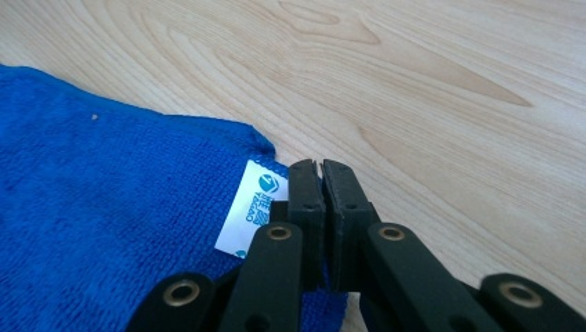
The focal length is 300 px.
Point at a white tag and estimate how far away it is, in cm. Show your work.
Pixel: (263, 188)
Edges: (237, 255), (270, 172)
Span in the image = sqrt((270 - 237)^2 + (255 - 172)^2) = 89 px
Physical span ≈ 2.8 cm
Distance = focal length * physical span / span in the image = 300 * 2.8 / 89 = 9.4 cm
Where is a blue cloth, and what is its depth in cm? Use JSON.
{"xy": [120, 173], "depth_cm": 10.2}
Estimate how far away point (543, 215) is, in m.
0.109
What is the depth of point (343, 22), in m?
0.157
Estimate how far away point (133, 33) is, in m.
0.162
